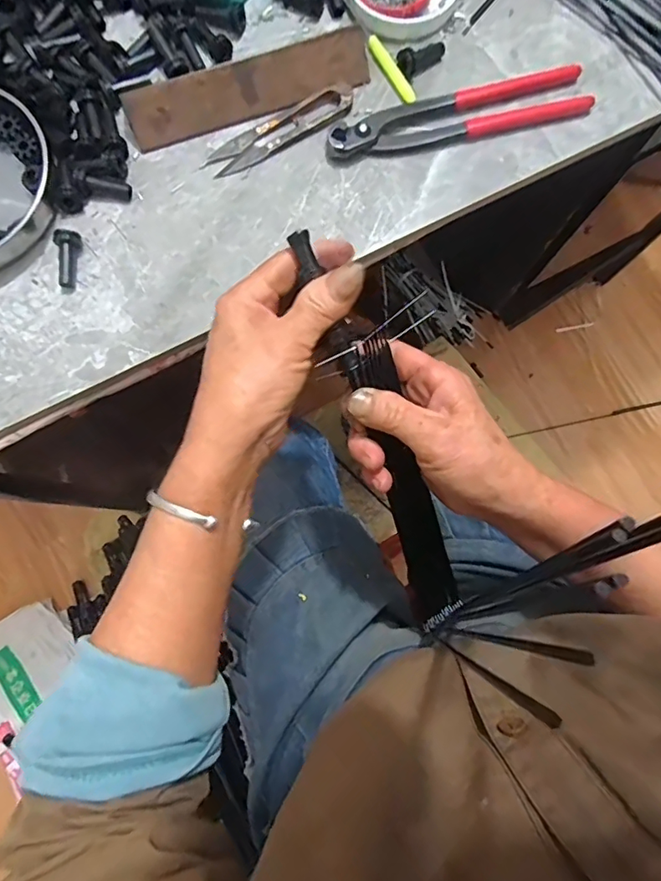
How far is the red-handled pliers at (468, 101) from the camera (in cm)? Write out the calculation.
Edge pixels: (326, 146), (579, 64)
Real span parallel to the image plane ≈ 19.5 cm
Span in the image = √((579 - 326)² + (146 - 64)²) = 266 px
Focal length ≈ 500 px
Depth = focal length × real span / span in the image = 500 × 19.5 / 266 = 36.7 cm
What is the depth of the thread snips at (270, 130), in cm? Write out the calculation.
Edge pixels: (205, 166), (351, 88)
Real span parallel to the image plane ≈ 12.3 cm
Span in the image = √((351 - 205)² + (166 - 88)²) = 166 px
Depth = focal length × real span / span in the image = 500 × 12.3 / 166 = 37.0 cm
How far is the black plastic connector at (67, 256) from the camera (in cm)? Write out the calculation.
Edge pixels: (64, 229), (73, 291)
Real span parallel to the image plane ≈ 4.4 cm
Span in the image = √((73 - 64)² + (291 - 229)²) = 63 px
Depth = focal length × real span / span in the image = 500 × 4.4 / 63 = 34.9 cm
